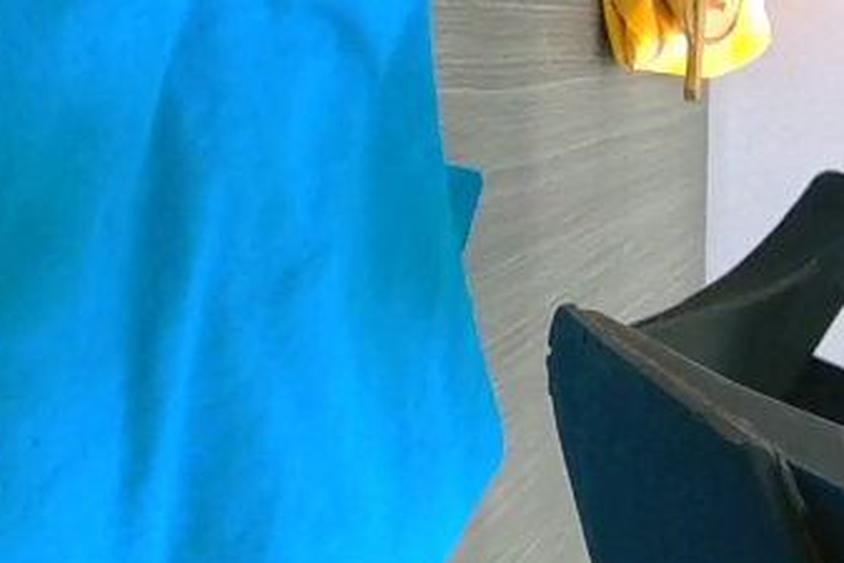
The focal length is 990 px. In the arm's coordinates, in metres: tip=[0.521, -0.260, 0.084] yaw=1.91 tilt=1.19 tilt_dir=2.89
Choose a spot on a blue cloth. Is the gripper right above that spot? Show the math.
Blue cloth: pixel (136, 131)
Where the gripper would land: (73, 305)
Gap right in the picture ~ 0.012 m
Gap up in the picture ~ 0.032 m
Picture right, in the arm's axes = (cos(yaw), sin(yaw)) = (cos(1.91), sin(1.91)) = (-0.333, 0.943)
Picture up, in the arm's axes = (-sin(yaw), cos(yaw)) = (-0.943, -0.333)
Move = gap right * picture right + gap up * picture up = 0.012 * (-0.333, 0.943) + 0.032 * (-0.943, -0.333) = (-0.034, 0.001) m
New position = tip + move = (0.521, -0.260) + (-0.034, 0.001) = (0.487, -0.259) m
Distance to move = sqrt((-0.034)**2 + 0.001**2) = 0.034 m
Lined up (within 0.02 m)? 0.034 >= 0.02, so no
